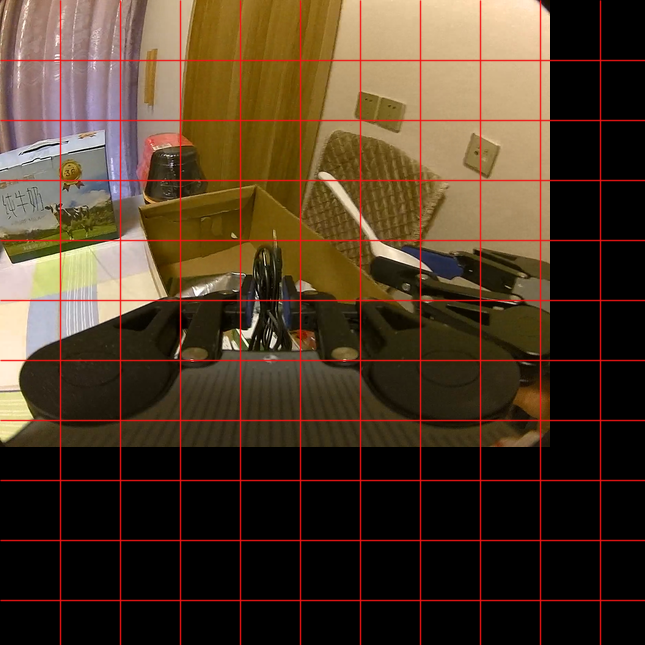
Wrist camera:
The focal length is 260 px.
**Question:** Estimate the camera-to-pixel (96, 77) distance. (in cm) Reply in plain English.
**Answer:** Roughly 88.3 cm from the viewpoint.

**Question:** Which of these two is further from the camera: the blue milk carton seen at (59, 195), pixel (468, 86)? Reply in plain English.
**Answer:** Pixel (468, 86).

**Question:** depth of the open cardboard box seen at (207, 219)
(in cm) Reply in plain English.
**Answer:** The camera is 41.7 cm from the open cardboard box seen at (207, 219).

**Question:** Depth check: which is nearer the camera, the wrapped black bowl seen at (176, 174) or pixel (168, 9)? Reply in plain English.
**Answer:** That's the wrapped black bowl seen at (176, 174).

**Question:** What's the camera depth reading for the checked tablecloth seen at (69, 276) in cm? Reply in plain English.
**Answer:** Depth: 34.6 cm.

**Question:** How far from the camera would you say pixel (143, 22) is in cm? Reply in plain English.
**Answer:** About 86.6 cm from the camera.

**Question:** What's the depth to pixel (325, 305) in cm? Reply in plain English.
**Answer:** Maybe 9.3 cm.

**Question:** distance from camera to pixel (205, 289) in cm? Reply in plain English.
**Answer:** It's 34.3 cm away.

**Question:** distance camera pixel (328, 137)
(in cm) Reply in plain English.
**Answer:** About 78.1 cm from the camera.

